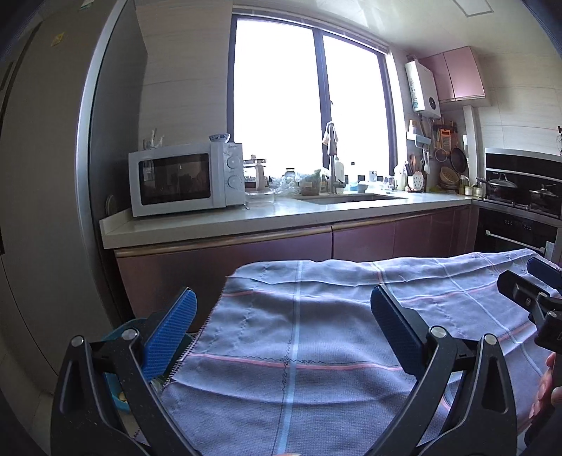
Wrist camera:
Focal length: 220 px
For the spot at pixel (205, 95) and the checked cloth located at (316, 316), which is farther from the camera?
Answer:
spot at pixel (205, 95)
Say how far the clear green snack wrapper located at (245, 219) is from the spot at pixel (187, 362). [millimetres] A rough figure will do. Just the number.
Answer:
No clear green snack wrapper in view.
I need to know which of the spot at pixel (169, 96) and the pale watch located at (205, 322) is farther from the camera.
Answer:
Not visible.
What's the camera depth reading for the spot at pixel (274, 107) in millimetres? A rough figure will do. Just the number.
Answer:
1244
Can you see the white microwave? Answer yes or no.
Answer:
Yes.
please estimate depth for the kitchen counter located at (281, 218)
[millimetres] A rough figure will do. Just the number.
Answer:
652
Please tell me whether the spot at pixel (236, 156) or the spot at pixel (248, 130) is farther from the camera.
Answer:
spot at pixel (248, 130)
